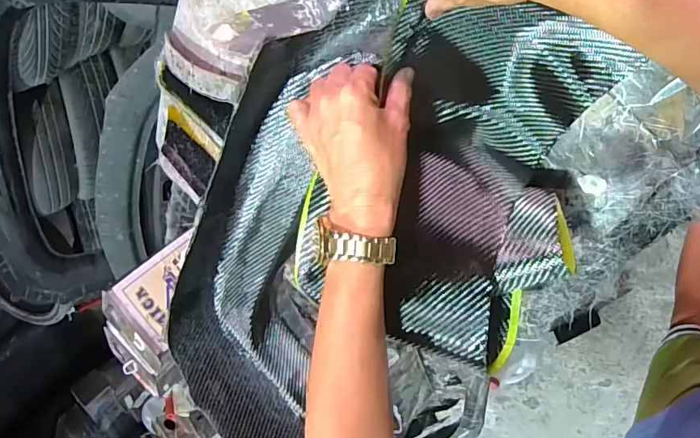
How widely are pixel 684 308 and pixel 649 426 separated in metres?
0.29

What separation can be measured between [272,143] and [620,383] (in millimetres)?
1434

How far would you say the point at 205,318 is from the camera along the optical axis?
2.010ft

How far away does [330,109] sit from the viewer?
36.9cm

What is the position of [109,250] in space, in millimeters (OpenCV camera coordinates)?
(-998, 139, 1869)

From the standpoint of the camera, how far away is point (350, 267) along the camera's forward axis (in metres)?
0.36

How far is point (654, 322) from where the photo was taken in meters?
1.23

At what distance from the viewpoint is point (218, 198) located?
19.41 inches

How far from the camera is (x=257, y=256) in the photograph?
0.56 metres

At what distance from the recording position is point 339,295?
36.4 centimetres

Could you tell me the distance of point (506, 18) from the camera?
374 mm

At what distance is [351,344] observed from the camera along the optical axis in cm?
35.4

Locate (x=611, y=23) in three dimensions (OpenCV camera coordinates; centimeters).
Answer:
(14.1, -11.0, 23.4)

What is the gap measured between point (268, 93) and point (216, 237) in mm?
181

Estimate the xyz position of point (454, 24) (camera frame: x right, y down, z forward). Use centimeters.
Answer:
(8.3, -16.6, 39.5)

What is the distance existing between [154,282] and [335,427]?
1.875 feet
